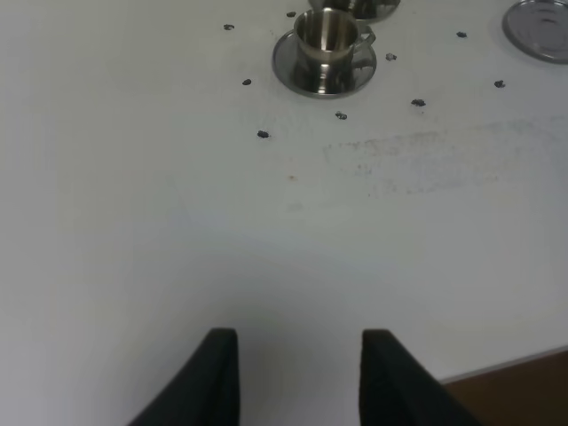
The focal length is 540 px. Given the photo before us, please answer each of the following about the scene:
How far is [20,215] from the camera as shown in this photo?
383 millimetres

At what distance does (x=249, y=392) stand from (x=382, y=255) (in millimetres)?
130

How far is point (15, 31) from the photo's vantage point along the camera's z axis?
49.7cm

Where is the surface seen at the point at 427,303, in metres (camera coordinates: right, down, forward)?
(0.091, 0.058, 0.357)

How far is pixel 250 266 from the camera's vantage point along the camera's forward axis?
1.207 ft

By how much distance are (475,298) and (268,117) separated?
8.48 inches

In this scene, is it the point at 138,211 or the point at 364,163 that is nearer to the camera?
the point at 138,211

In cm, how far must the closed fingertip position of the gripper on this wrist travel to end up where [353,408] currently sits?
21.4

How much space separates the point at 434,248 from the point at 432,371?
3.47 inches

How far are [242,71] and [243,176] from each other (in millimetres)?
119

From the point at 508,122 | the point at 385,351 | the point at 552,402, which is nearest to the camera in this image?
the point at 385,351

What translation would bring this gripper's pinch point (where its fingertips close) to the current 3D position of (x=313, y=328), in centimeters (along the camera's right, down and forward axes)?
(1.2, 4.2, 22.1)

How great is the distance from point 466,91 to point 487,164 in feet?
0.270

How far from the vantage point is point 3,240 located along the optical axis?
1.217 ft

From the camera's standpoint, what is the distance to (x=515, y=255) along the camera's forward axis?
38.1 cm

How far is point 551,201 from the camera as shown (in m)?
0.408

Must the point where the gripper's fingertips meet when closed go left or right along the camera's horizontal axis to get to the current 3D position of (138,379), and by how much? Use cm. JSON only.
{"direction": "left", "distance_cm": 9.3}

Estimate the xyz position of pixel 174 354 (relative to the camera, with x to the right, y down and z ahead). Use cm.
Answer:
(-7.0, 8.5, 33.2)

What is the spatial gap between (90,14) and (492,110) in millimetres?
378

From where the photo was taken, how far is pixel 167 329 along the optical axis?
34.0 centimetres

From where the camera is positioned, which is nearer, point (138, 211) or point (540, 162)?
point (138, 211)

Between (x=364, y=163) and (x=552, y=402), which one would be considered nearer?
(x=552, y=402)

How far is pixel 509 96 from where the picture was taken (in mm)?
472

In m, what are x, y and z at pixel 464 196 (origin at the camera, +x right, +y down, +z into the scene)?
(0.133, -0.015, 0.409)

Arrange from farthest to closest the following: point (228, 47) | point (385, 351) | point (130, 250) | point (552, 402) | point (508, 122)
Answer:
1. point (228, 47)
2. point (508, 122)
3. point (130, 250)
4. point (552, 402)
5. point (385, 351)

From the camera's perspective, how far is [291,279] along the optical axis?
36.4 cm

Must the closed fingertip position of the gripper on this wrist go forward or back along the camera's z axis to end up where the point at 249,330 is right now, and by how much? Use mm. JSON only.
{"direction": "forward", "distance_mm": 218}
